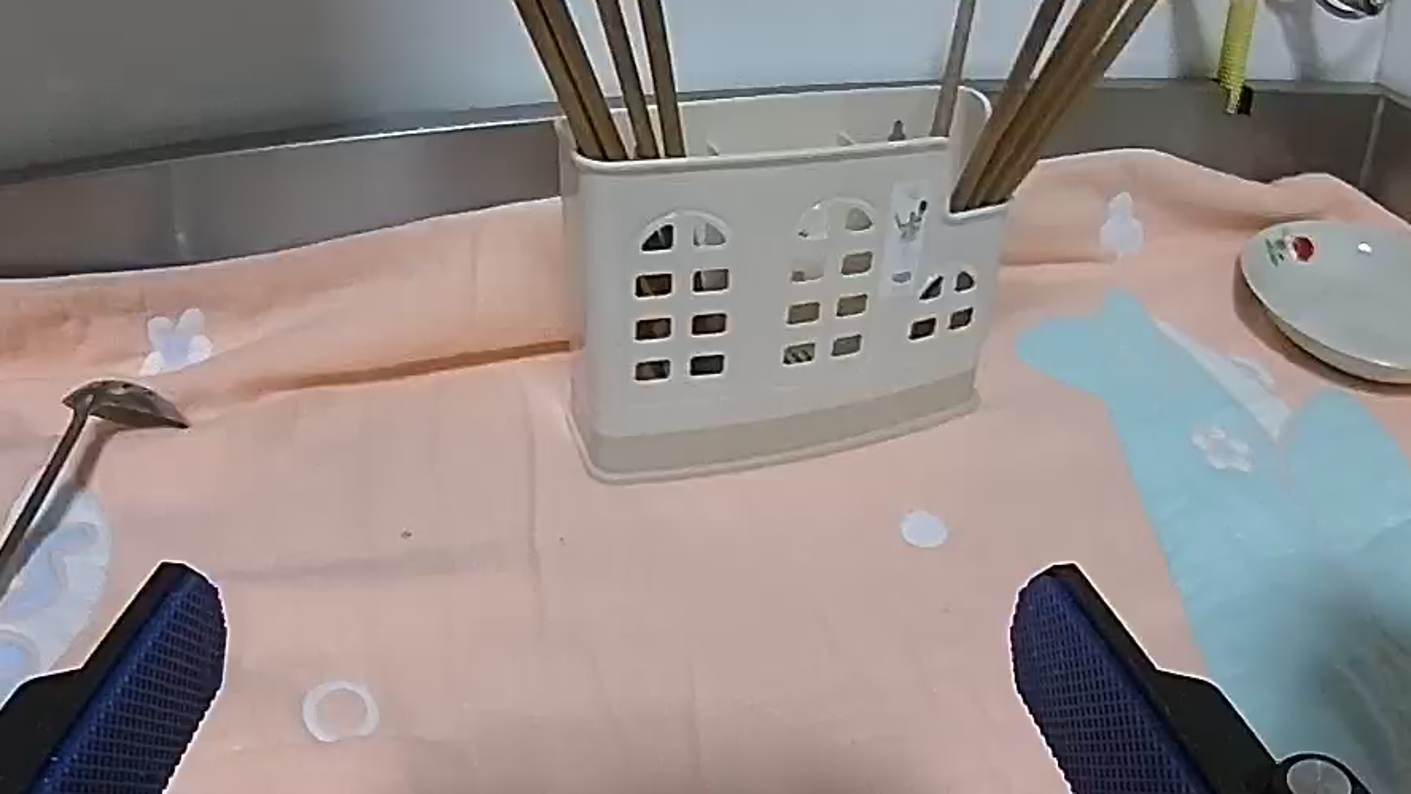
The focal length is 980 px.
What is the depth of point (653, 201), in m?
0.35
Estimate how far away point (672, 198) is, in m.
0.35
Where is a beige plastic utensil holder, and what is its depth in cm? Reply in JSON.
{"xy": [788, 291], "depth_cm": 38.2}
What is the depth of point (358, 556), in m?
0.36
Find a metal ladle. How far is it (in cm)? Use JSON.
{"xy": [126, 406], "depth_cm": 41.0}
